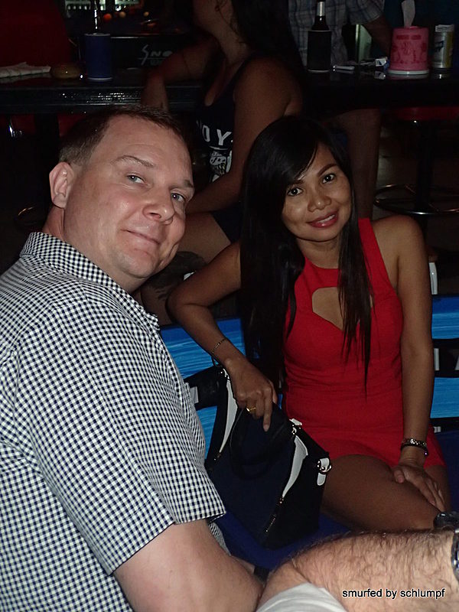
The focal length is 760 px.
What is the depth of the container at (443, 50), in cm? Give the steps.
Endpoints: (445, 24), (441, 70)
True size ≈ 16.0 cm
Apparent size = √((445 - 441)² + (70 - 24)²) = 46 px
Depth = focal length · true size / apparent size = 760 · 16.0 / 46 = 264.3 cm
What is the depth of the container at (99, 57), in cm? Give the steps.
Endpoints: (97, 32), (99, 81)
True size ≈ 15.3 cm
Apparent size = √((99 - 97)² + (81 - 32)²) = 49 px
Depth = focal length · true size / apparent size = 760 · 15.3 / 49 = 237.3 cm
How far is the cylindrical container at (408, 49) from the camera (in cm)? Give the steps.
Endpoints: (408, 27), (408, 77)
True size ≈ 15.9 cm
Apparent size = 77 - 27 = 50 px
Depth = focal length · true size / apparent size = 760 · 15.9 / 50 = 241.7 cm
